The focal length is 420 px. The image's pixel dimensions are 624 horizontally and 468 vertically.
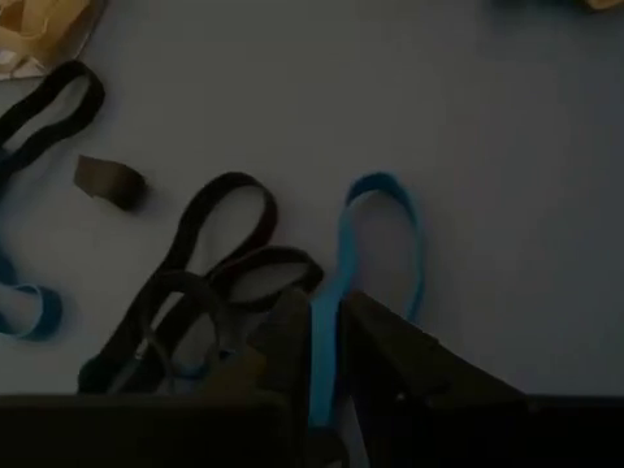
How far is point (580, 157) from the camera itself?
189mm

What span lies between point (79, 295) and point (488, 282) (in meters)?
0.237

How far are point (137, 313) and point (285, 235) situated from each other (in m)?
0.087

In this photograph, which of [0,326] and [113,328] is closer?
[113,328]

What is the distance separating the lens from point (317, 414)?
0.546ft

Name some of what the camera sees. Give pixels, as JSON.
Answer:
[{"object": "blue band", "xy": [372, 261]}]

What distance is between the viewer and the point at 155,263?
24.8 centimetres

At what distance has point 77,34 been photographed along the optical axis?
36.2 centimetres

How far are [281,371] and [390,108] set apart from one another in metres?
0.193

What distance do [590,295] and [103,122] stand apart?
32.2 centimetres

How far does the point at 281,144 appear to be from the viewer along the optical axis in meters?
0.246

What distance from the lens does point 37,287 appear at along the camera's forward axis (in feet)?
0.846

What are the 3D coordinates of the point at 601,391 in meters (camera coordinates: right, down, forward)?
(0.106, 0.058, 0.158)

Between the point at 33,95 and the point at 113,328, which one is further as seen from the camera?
the point at 33,95

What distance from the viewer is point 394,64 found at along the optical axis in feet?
0.782

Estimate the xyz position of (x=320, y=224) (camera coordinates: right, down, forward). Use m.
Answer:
(0.004, -0.005, 0.220)

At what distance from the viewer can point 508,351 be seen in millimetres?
172

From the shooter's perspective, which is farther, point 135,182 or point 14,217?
point 14,217
